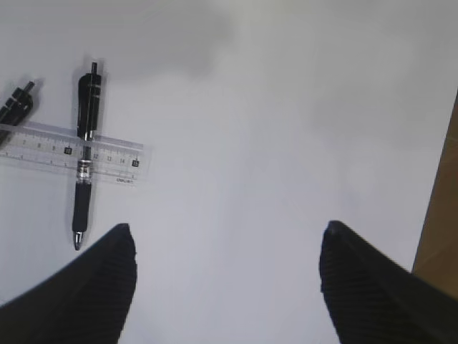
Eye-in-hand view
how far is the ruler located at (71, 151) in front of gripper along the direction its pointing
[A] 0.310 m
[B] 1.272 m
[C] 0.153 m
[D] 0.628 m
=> [C]
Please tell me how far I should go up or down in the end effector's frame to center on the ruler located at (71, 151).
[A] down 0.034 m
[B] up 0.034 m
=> [A]
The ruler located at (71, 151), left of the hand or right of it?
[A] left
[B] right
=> [A]
